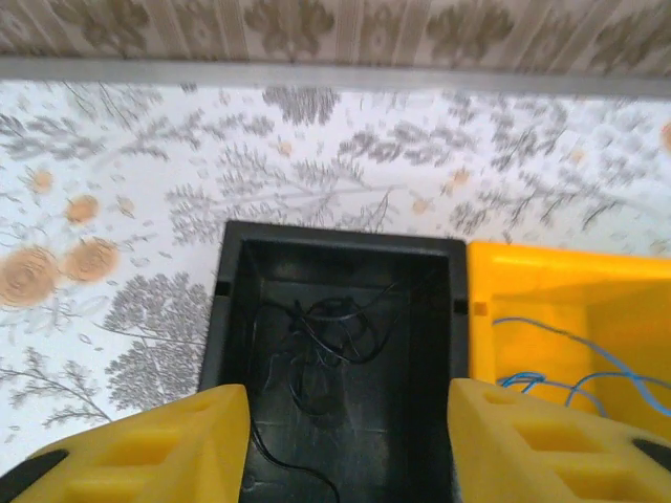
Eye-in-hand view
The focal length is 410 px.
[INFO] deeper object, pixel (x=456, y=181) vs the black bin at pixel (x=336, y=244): pixel (x=456, y=181)
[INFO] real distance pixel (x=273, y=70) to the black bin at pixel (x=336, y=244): 0.205 meters
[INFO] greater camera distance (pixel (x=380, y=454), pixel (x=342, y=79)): pixel (x=342, y=79)
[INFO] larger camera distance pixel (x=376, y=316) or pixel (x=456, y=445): pixel (x=376, y=316)
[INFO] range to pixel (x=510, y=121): 0.323 meters
